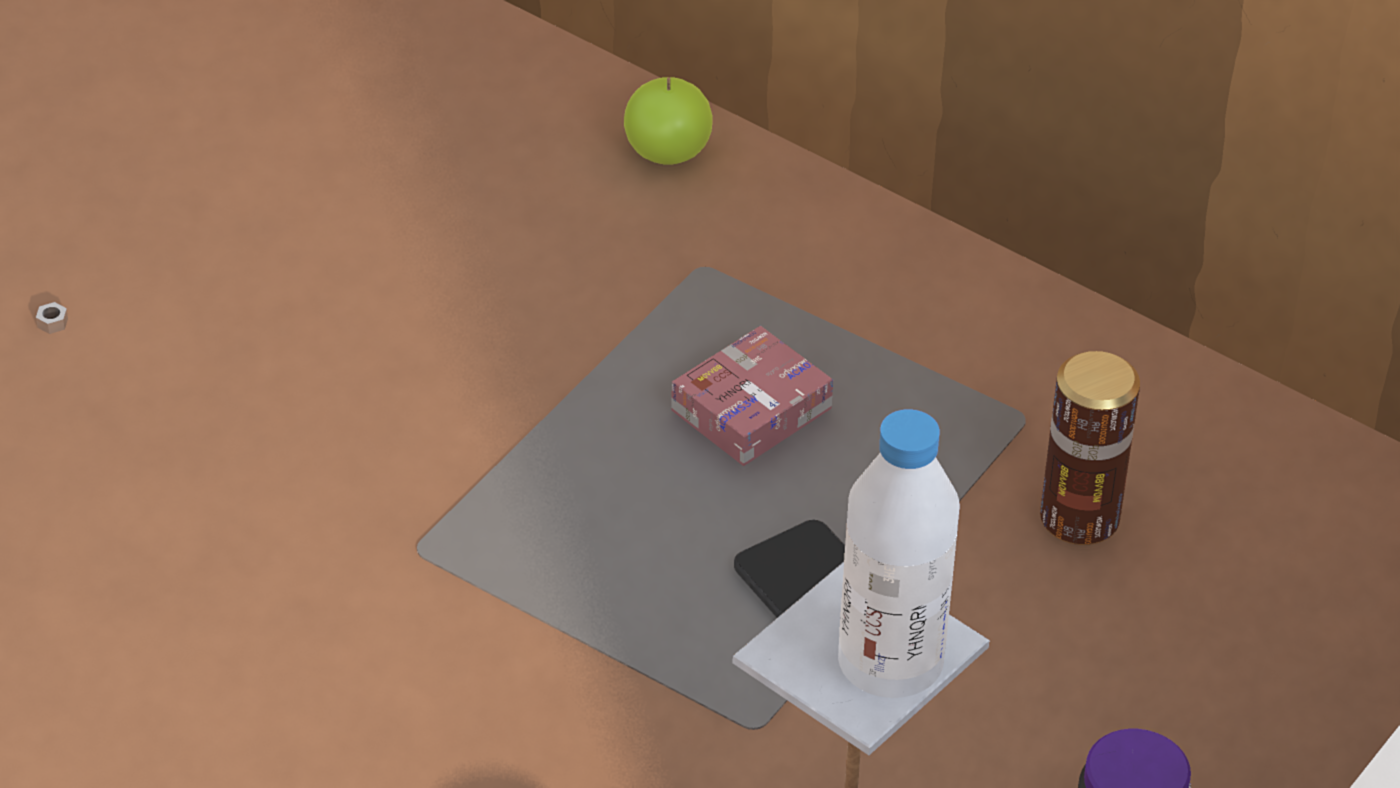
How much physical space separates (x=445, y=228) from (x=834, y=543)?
1.369 feet

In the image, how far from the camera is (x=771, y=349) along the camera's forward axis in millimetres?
2352

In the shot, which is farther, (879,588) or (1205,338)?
(1205,338)

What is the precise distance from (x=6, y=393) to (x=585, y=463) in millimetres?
403

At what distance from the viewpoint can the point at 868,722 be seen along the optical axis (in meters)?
1.836

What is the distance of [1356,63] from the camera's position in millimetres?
2399

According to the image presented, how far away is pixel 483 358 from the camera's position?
7.828 feet

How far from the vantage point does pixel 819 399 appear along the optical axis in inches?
91.91

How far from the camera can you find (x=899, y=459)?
174.2 centimetres

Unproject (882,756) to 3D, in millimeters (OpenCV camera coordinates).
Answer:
(114, 226, 2137)

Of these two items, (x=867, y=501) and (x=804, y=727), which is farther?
(x=804, y=727)

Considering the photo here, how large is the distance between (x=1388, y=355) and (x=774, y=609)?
591mm

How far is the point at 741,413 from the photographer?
230.7 cm

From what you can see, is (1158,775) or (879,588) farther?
(1158,775)

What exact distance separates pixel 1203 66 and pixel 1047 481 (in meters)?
0.405

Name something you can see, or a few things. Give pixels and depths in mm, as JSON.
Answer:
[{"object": "can", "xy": [1089, 447], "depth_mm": 2199}, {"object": "nut", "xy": [51, 313], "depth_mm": 2405}]

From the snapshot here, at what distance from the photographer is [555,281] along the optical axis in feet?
8.016

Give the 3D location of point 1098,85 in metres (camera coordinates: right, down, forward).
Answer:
(0.298, -0.231, 2.567)
